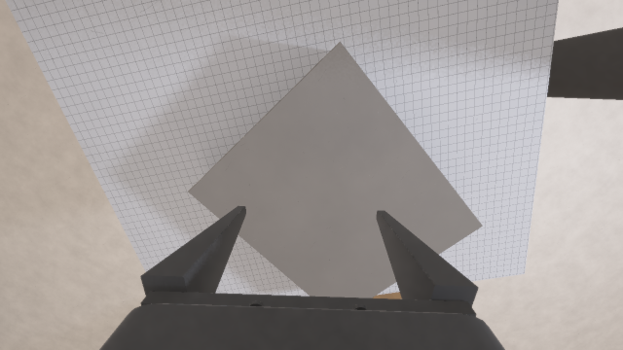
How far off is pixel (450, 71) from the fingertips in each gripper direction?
144 millimetres to the right, 90 millimetres up, 139 millimetres forward
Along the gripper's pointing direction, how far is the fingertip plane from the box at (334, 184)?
79 millimetres
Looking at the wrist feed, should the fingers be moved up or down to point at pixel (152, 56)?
up
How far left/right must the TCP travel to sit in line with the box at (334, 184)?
21 millimetres to the right
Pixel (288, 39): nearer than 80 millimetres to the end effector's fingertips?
no
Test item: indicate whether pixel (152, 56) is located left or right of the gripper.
left
